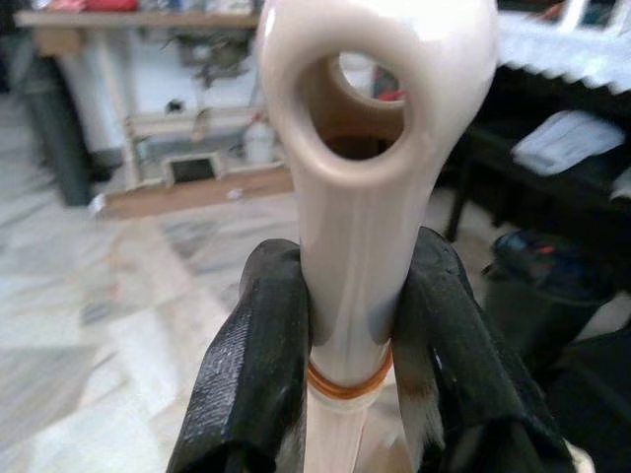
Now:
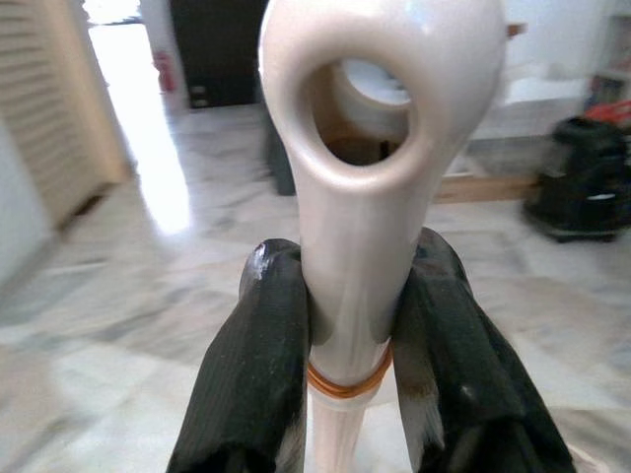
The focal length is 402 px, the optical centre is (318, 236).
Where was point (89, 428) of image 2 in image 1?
out of view
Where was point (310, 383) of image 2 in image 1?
moved
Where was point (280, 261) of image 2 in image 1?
on the gripper
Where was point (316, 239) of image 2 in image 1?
moved
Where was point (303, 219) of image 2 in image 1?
moved
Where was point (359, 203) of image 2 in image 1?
moved
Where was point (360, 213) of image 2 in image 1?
moved
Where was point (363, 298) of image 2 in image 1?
moved
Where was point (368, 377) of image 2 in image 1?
on the gripper
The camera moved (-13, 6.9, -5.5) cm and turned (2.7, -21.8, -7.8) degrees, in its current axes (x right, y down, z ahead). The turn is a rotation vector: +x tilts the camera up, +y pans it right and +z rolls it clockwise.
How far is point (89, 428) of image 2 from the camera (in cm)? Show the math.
In image 1: out of view, so can't triangulate
Depth by eye ~ 91.4 cm
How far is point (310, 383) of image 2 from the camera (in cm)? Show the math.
In image 1: it moved, so can't triangulate
Depth by eye ~ 10.3 cm
